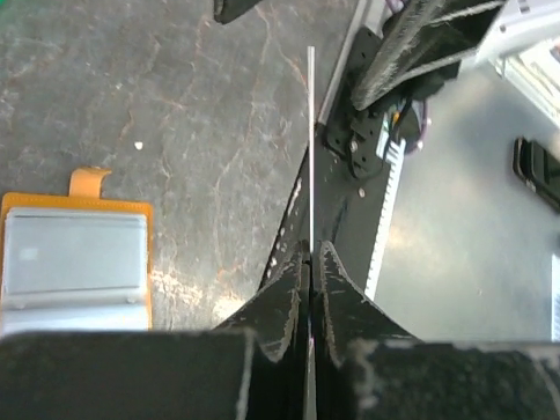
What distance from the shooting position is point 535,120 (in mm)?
774

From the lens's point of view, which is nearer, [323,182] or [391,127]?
[323,182]

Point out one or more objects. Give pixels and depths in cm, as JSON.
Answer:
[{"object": "card holder", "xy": [73, 269], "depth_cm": 34.1}]

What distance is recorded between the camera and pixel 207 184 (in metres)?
0.421

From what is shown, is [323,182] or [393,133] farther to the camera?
[393,133]

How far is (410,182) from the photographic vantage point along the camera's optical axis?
560 millimetres

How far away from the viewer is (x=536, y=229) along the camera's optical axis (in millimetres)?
685

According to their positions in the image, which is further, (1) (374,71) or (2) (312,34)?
(2) (312,34)

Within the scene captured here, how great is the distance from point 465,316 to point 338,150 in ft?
0.865

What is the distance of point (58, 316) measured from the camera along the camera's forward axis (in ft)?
1.083

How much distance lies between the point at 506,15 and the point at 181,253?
370 millimetres

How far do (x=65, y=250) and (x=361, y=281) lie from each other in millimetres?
282

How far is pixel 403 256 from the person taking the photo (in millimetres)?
523

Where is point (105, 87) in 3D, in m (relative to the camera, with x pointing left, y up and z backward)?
(0.148, 0.105, -0.393)

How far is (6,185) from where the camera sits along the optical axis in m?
0.340

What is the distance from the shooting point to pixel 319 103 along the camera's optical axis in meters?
0.518

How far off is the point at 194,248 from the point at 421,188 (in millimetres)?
310

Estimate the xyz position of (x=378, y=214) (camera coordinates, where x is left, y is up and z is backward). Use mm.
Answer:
(-114, -5, -517)
